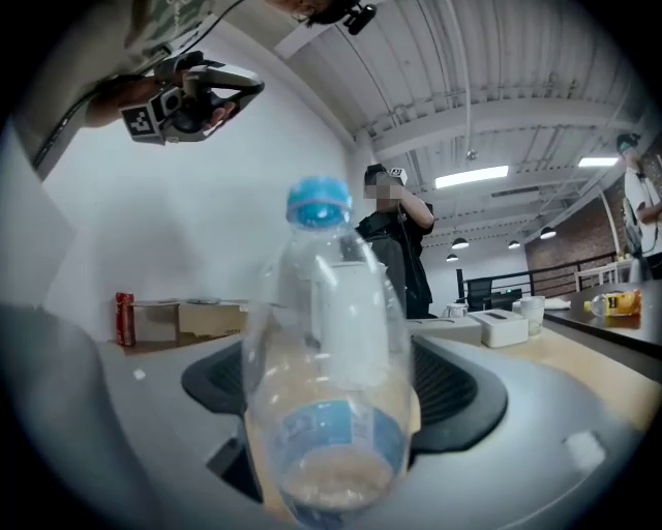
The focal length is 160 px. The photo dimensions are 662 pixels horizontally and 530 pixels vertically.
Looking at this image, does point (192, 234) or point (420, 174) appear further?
point (420, 174)

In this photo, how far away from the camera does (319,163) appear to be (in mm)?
1157

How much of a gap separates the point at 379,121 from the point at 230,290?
242.3cm

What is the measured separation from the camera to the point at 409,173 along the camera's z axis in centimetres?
253.8

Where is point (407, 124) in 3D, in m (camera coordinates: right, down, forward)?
(0.964, -1.803, 1.534)

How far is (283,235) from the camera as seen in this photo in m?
0.807

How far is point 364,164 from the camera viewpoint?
1592 millimetres

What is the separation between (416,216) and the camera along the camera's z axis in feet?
2.188

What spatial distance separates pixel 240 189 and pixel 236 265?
34.8 cm

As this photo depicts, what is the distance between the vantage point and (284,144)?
0.863m

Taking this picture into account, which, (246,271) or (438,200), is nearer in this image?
(246,271)

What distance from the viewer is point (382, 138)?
1.757m

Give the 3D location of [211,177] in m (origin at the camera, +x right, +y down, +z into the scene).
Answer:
(-0.508, -0.355, 0.507)

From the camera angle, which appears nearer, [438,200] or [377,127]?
[377,127]

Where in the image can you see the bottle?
(326, 311)

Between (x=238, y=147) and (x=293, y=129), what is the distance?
55.6 centimetres

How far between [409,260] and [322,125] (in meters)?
1.550

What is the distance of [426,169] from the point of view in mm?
2378
